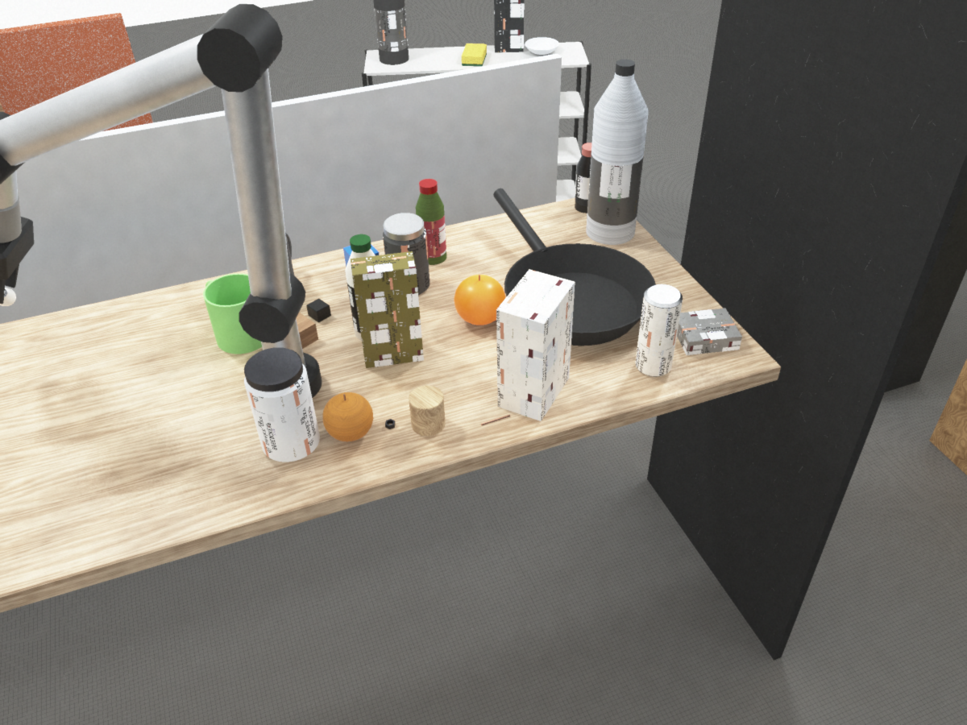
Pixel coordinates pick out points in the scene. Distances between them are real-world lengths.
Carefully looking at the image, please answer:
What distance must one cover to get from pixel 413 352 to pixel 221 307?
0.289 meters

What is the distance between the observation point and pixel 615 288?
4.667ft

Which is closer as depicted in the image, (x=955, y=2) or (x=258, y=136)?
(x=258, y=136)

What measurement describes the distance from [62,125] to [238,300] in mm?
416

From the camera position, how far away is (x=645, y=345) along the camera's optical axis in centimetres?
123.1

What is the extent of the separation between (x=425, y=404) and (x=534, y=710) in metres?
1.009

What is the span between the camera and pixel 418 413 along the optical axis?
45.47 inches

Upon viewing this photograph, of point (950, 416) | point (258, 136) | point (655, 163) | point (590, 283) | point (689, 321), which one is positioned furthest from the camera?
point (655, 163)

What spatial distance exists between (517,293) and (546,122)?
0.811 meters

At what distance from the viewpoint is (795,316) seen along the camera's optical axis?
1547 mm

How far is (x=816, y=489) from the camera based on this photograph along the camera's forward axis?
1.619 meters

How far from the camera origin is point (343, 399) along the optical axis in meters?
1.148

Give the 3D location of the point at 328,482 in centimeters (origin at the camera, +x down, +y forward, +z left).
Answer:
(15.7, 112.1, 20.2)

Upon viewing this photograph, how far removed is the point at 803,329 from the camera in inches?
60.40

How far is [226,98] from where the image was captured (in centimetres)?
94.7

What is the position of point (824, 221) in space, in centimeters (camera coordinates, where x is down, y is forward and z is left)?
(-23.1, 141.0, -55.8)

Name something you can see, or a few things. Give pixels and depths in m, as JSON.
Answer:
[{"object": "cylinder", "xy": [427, 410], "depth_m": 1.148}, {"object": "box", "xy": [707, 332], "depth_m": 1.296}]

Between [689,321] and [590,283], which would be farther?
[590,283]
